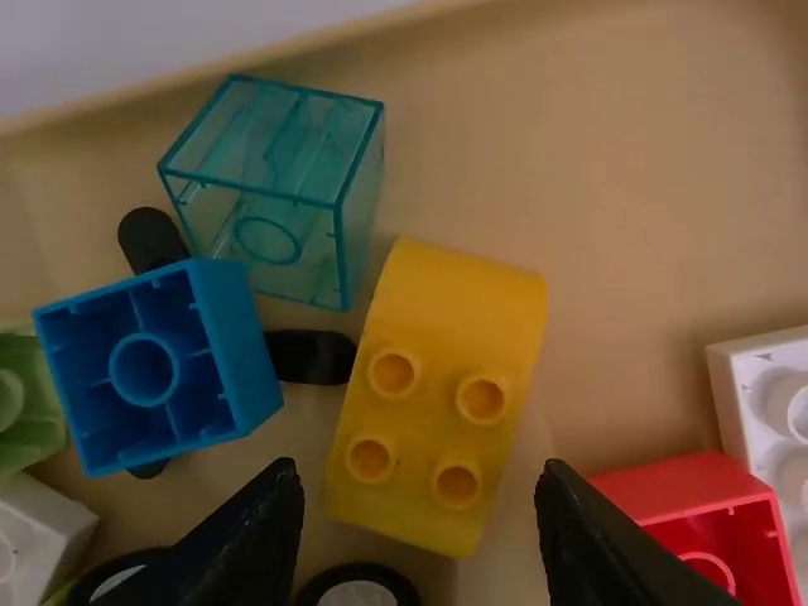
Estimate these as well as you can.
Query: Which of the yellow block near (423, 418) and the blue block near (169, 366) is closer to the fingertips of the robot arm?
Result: The yellow block.
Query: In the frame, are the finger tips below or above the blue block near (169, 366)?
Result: Below.
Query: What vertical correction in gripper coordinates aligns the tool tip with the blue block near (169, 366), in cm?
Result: Up: 2.2 centimetres.
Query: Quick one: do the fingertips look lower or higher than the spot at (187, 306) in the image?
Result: Lower.
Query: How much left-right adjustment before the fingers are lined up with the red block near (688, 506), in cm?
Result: Right: 4.9 centimetres.
